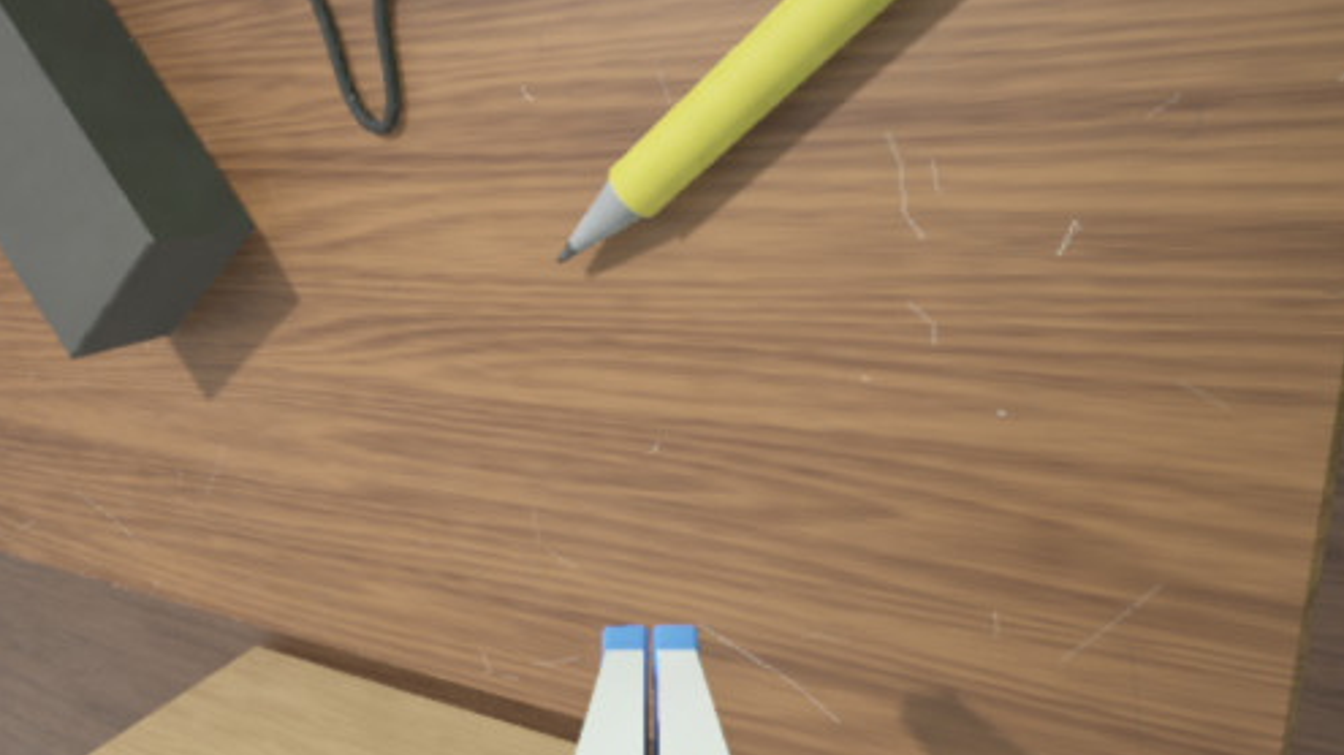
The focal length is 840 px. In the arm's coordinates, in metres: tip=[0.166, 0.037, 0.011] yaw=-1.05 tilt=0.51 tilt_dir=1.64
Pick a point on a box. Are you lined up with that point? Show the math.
Box: pixel (77, 156)
Spot straight below the gripper: (780, 484)
Offset right in the picture ≈ -0.180 m
Offset up in the picture ≈ 0.069 m
Picture right, in the arm's axes = (cos(yaw), sin(yaw)) = (cos(-1.05), sin(-1.05)) = (0.498, -0.867)
Picture up, in the arm's axes = (-sin(yaw), cos(yaw)) = (0.867, 0.498)
Move = offset right · picture right + offset up · picture up = -0.180 · (0.498, -0.867) + 0.069 · (0.867, 0.498) = (-0.030, 0.190) m
New position = tip + move = (0.166, 0.037) + (-0.030, 0.190) = (0.136, 0.227) m
Distance to move = √((-0.030)² + 0.190²) = 0.192 m
Lined up (within 0.02 m)? 0.192 ≥ 0.02, so no
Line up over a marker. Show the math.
Marker: pixel (786, 50)
Spot straight below the gripper: (780, 484)
Offset right in the picture ≈ 0.002 m
Offset up in the picture ≈ 0.089 m
Picture right, in the arm's axes = (cos(yaw), sin(yaw)) = (cos(-1.05), sin(-1.05)) = (0.498, -0.867)
Picture up, in the arm's axes = (-sin(yaw), cos(yaw)) = (0.867, 0.498)
Move = offset right · picture right + offset up · picture up = 0.002 · (0.498, -0.867) + 0.089 · (0.867, 0.498) = (0.078, 0.043) m
New position = tip + move = (0.166, 0.037) + (0.078, 0.043) = (0.244, 0.080) m
Distance to move = √(0.078² + 0.043²) = 0.089 m
Already lined up (within 0.02 m)? 0.089 ≥ 0.02, so no
